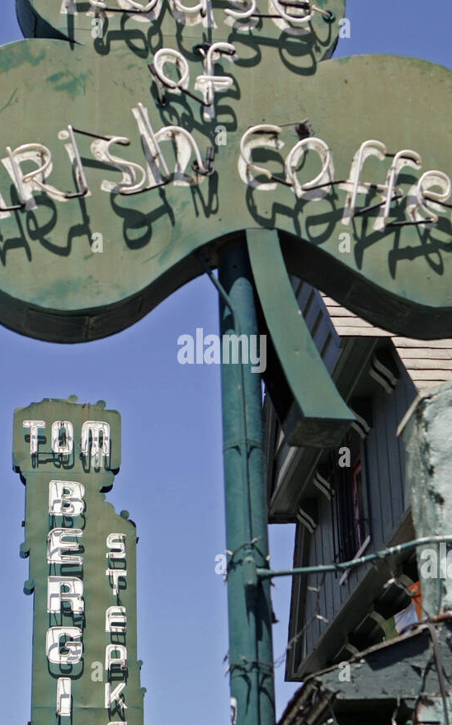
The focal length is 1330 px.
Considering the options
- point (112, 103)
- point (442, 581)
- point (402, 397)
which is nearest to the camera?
point (442, 581)

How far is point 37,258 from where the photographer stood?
25.9 feet

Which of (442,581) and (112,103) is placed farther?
(112,103)

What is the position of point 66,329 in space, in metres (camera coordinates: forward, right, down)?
(8.10, -0.97, -0.20)

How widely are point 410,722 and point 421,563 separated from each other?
90cm

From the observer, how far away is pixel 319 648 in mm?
14085

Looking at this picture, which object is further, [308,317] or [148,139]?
[308,317]

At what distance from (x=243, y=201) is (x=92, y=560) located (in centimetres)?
1244

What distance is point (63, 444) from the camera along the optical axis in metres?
20.5

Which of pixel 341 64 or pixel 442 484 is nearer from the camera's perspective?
pixel 442 484

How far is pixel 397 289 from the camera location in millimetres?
8264

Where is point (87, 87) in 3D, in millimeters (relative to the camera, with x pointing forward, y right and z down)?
(8338, -861, -1712)

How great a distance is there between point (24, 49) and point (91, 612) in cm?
1256

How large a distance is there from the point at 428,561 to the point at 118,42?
150 inches

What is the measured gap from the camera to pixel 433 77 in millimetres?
8951

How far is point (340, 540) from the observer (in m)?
14.3

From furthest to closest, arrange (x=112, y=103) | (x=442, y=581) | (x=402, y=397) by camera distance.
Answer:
(x=402, y=397), (x=112, y=103), (x=442, y=581)

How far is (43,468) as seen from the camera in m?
20.3

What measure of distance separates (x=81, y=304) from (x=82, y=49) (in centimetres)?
173

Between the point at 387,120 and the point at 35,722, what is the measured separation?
1265 centimetres

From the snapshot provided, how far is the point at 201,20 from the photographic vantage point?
28.3 ft

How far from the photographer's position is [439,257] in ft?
27.6

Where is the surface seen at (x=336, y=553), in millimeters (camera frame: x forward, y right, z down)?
(14574, 1217, 2098)
